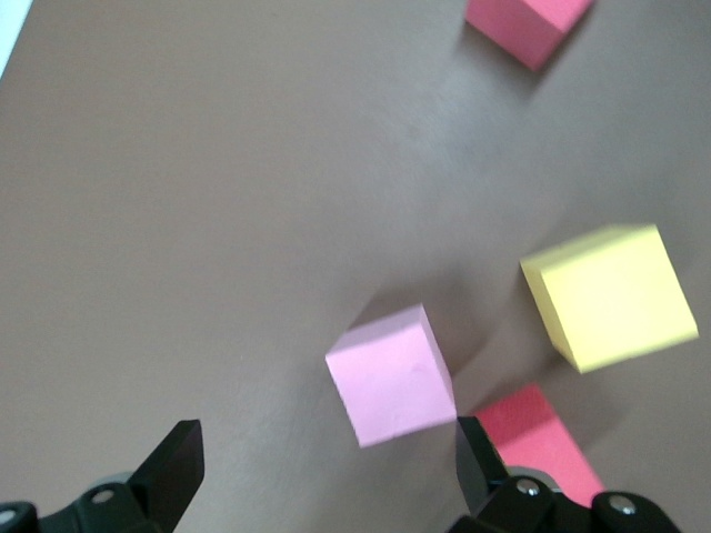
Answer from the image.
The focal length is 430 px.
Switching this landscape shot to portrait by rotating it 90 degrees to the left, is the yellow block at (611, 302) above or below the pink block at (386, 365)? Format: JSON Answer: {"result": "above"}
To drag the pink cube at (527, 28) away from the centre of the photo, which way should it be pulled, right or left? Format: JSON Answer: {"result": "right"}
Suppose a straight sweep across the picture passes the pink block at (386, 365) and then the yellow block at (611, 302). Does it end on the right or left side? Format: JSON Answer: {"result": "right"}
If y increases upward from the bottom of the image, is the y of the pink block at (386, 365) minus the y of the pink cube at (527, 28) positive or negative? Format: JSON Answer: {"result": "negative"}
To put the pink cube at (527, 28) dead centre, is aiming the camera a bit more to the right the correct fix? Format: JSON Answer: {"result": "yes"}
